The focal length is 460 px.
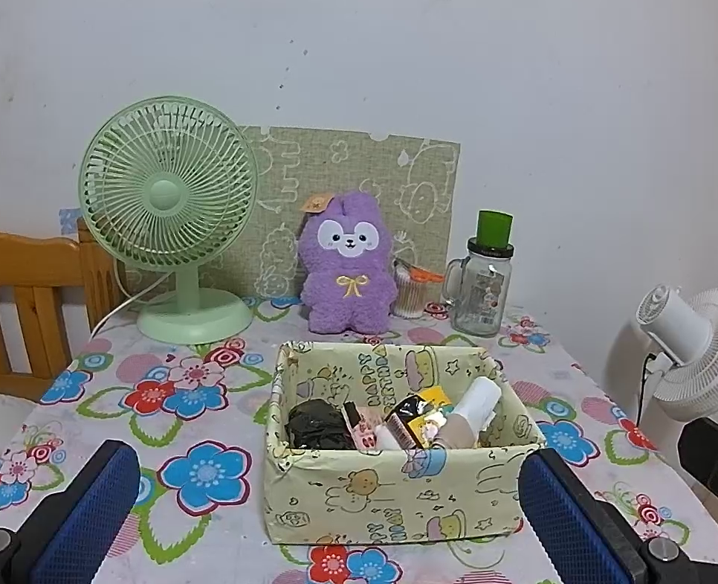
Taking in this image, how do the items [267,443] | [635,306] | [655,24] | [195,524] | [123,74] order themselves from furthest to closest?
[635,306] → [655,24] → [123,74] → [195,524] → [267,443]

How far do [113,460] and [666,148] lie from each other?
3.426 feet

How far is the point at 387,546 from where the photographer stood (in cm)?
31.1

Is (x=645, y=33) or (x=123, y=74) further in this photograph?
(x=645, y=33)

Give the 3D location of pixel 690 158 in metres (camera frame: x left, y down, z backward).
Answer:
(-0.741, -0.304, -0.788)

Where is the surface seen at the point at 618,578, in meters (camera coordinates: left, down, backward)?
(-0.048, 0.050, -0.060)

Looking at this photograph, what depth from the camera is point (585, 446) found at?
1.441ft

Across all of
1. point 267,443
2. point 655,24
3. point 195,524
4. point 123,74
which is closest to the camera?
point 267,443

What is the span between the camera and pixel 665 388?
752 mm

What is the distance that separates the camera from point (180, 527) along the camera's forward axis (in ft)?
0.991

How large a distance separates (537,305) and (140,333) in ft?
2.329

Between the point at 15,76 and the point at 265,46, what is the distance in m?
0.451

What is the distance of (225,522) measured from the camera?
315 mm

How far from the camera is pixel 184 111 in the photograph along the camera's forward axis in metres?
0.459

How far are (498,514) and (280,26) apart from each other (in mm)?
700

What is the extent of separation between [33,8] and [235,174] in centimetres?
54.4

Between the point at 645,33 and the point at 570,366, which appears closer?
the point at 570,366

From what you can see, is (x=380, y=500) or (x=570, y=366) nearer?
(x=380, y=500)

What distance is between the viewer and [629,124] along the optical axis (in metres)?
0.748

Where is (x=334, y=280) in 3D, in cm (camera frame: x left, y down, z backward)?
(3.5, -1.6, -64.5)

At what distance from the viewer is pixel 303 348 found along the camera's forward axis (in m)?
0.402

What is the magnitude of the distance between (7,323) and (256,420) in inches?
25.22

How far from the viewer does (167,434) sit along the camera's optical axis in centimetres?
40.5
